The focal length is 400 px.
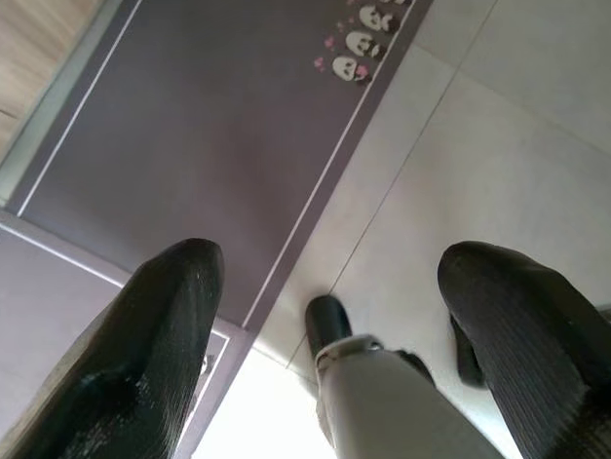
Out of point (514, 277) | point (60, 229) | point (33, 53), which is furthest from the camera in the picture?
point (60, 229)

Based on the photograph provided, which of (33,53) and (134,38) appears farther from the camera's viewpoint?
(134,38)

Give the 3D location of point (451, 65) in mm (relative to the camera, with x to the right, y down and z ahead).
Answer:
(244, -273, 645)

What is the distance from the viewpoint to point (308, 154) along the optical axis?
2.073 ft

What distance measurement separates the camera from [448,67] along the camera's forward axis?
645 millimetres

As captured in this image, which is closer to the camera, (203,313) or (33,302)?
(203,313)

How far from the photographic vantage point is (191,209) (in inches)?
24.47

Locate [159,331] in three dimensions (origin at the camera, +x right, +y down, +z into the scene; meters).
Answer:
(-0.023, 0.016, 0.062)

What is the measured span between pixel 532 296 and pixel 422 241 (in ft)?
1.923

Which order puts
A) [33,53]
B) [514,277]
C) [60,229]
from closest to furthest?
[514,277]
[33,53]
[60,229]

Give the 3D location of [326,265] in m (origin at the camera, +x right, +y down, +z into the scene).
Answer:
(0.035, 0.058, 0.627)

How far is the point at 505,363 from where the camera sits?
7.5 centimetres

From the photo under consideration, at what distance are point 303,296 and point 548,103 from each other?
52.2cm

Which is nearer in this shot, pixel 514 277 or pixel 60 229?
pixel 514 277

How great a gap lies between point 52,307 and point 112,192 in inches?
7.79

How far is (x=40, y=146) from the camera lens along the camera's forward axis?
62.2cm

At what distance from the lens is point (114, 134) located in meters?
0.629

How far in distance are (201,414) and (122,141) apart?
44.6 centimetres

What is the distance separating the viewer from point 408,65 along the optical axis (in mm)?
643

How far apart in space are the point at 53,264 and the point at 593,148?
0.895 meters

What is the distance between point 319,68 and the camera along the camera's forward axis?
63.7 cm

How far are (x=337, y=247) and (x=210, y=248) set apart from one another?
0.542 metres

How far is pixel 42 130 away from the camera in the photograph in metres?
0.623
